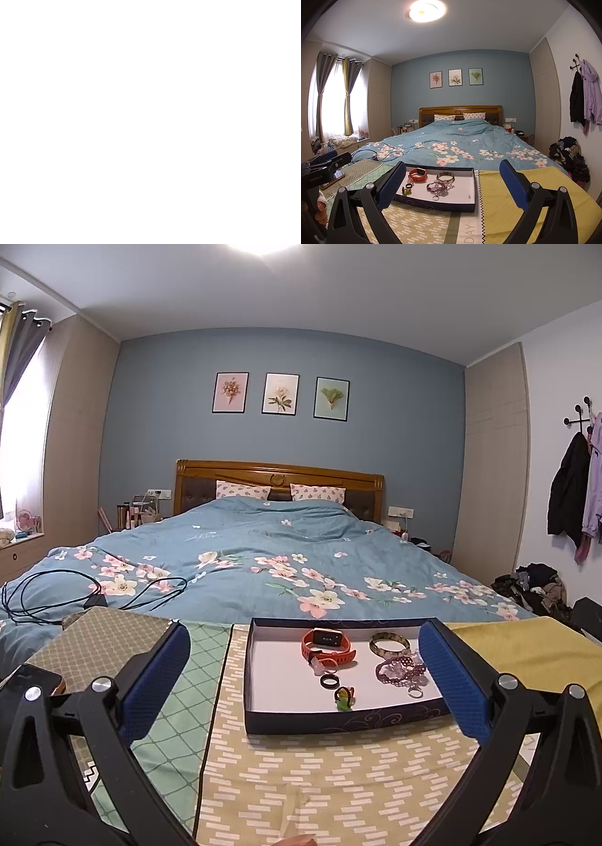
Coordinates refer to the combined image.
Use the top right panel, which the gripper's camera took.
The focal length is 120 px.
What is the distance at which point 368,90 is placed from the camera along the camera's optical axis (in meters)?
1.980

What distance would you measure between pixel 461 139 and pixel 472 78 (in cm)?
166.6

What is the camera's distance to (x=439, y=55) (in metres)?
2.363

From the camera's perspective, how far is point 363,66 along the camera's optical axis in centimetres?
191.0

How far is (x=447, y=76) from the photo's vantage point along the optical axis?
2.402 meters

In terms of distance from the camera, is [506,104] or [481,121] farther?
[506,104]

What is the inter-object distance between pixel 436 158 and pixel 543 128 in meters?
2.224

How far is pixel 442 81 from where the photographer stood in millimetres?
2441

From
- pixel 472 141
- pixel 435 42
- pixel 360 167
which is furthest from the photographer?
pixel 435 42

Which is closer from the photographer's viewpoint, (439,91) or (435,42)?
(435,42)

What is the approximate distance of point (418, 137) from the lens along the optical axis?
4.132ft

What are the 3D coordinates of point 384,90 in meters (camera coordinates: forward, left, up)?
(2.479, 1.756, 1.009)

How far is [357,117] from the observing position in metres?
2.053

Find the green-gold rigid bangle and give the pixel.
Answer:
[445, 177]

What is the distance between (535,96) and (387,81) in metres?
3.706

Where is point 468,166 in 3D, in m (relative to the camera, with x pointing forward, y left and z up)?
(0.613, -0.088, -0.201)

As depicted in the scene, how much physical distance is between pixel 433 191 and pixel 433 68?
8.936 ft

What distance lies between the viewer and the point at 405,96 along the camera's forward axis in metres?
2.681
